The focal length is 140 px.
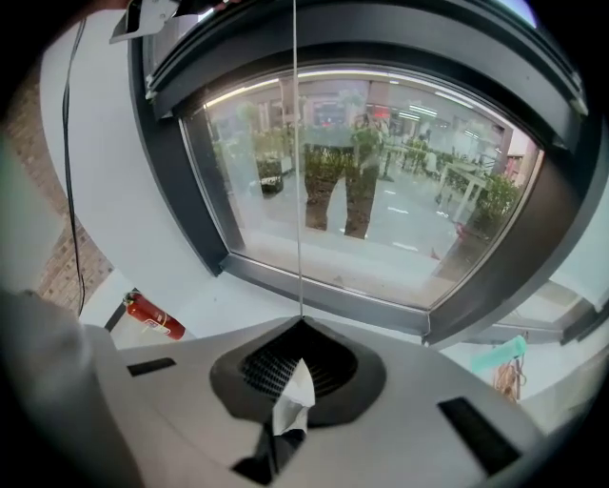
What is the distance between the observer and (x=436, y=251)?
30.5cm

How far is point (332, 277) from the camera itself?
50.2 cm

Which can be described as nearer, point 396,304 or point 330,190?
point 330,190

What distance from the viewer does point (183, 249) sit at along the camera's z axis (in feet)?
1.494

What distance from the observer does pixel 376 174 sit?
10.73 inches

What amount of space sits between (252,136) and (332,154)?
218 mm

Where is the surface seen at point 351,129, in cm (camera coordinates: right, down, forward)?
(9.6, -23.3, 23.6)

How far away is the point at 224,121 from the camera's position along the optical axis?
0.306 meters

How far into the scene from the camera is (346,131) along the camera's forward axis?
9.51 inches

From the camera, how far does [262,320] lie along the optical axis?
0.459 metres

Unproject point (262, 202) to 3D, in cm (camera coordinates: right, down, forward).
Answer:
(-13.3, -13.7, 44.1)

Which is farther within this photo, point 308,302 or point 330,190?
point 308,302

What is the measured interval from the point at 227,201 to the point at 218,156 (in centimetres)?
16.2

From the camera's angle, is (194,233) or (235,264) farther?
(235,264)

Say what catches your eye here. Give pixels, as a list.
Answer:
- cord (298, 190)

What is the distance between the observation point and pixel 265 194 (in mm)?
420

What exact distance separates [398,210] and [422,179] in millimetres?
87

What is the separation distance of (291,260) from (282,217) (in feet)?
0.567
